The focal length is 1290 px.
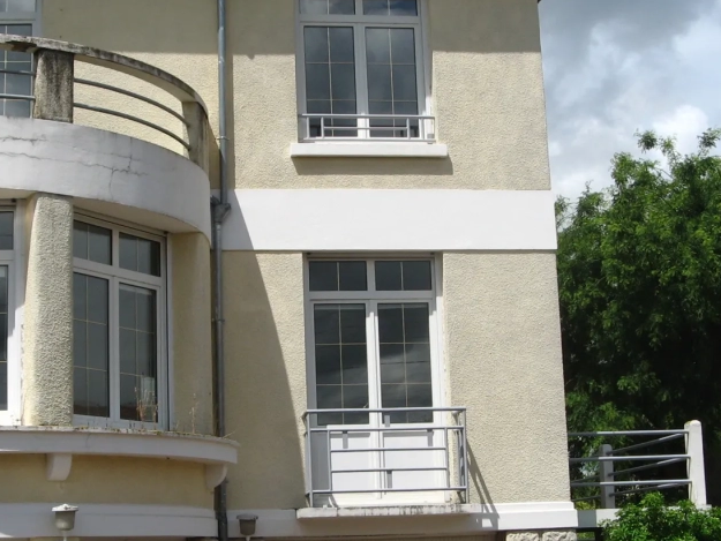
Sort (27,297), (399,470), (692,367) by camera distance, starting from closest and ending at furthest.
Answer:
1. (27,297)
2. (399,470)
3. (692,367)

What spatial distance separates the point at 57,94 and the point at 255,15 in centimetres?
327

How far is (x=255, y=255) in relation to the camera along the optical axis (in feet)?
43.9

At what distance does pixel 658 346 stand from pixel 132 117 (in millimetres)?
17660

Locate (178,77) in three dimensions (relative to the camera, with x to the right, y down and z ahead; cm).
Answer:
(-183, -193, 1289)

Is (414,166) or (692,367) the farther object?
(692,367)

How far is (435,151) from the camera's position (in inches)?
545

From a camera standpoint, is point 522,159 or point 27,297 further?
point 522,159

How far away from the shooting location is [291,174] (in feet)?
44.7

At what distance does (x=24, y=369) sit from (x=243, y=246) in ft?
10.8

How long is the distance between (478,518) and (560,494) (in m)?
0.94

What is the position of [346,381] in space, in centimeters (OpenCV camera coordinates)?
(-15, 117, 1357)

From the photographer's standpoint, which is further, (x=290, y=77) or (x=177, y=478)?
(x=290, y=77)

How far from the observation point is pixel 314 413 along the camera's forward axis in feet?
42.4

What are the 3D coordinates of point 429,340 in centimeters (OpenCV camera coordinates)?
(74, 75, 1372)

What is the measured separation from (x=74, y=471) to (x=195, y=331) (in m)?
2.09

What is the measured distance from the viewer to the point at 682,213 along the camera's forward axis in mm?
27408

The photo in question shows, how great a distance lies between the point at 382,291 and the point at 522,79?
2.86 m

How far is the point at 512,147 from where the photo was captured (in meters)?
14.1

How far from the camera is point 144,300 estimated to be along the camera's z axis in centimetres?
1218

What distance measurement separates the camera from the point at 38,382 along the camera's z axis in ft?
34.7

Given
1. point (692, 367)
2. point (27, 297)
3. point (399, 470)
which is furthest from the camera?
point (692, 367)

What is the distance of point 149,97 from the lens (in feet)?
42.7
